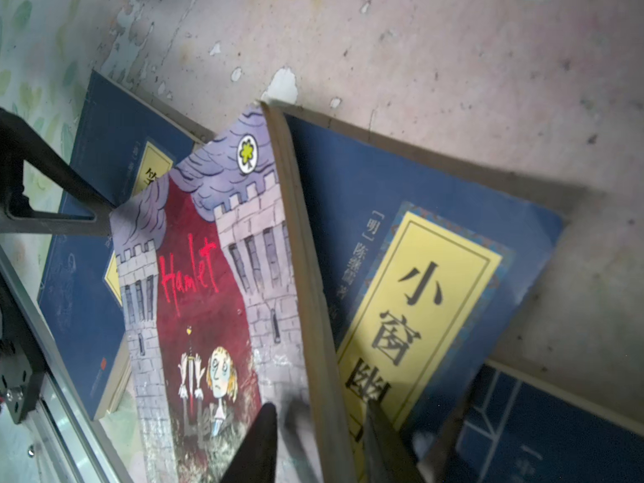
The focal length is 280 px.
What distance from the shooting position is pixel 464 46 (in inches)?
4.01

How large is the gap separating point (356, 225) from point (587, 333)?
7.4 centimetres

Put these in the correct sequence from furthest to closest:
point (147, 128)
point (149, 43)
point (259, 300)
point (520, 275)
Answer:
point (149, 43) → point (147, 128) → point (259, 300) → point (520, 275)

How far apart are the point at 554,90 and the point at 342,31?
81 mm

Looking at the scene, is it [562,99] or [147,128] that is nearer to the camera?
[562,99]

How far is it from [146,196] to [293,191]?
3.35 inches

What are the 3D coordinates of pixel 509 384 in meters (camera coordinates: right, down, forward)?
(0.055, 0.039, 0.083)

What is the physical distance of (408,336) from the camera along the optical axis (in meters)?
0.090

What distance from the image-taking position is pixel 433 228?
0.088 m

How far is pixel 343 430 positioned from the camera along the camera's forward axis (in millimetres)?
85

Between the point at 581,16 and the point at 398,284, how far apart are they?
9.1 centimetres

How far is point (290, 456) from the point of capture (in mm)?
88

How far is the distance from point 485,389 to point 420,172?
6.6 centimetres

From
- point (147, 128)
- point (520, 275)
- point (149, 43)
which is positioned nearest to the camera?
point (520, 275)

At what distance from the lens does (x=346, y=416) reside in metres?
0.079

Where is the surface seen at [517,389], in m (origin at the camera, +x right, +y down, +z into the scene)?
(0.057, 0.041, 0.082)

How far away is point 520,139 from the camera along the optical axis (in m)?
0.093

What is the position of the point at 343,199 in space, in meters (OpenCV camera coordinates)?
(0.008, -0.014, 0.107)

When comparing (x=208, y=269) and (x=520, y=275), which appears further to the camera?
(x=208, y=269)

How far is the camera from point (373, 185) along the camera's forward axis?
101 millimetres

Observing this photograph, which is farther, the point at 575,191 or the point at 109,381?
the point at 109,381

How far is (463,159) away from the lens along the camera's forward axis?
10.0 cm

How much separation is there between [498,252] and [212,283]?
3.88 inches
